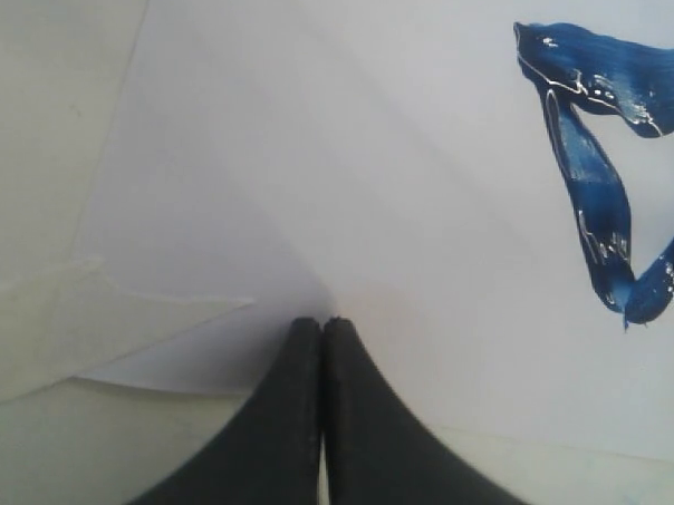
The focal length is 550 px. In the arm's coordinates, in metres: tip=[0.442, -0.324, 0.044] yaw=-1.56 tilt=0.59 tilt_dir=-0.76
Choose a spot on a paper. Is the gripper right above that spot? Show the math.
Paper: at (328, 147)
Where the gripper would land: (296, 346)
Gap right in the picture ≈ 0.008 m
Gap up in the picture ≈ 0.049 m
Picture right, in the arm's axes = (cos(yaw), sin(yaw)) = (cos(-1.56), sin(-1.56)) = (0.011, -1.000)
Picture up, in the arm's axes = (-sin(yaw), cos(yaw)) = (1.000, 0.011)
Move = gap right × picture right + gap up × picture up = 0.008 × (0.011, -1.000) + 0.049 × (1.000, 0.011) = (0.049, -0.007) m
New position = tip + move = (0.442, -0.324) + (0.049, -0.007) = (0.491, -0.331) m
Length of the move = √(0.049² + (-0.007)²) = 0.049 m
Lined up (within 0.02 m)? 0.049 ≥ 0.02, so no
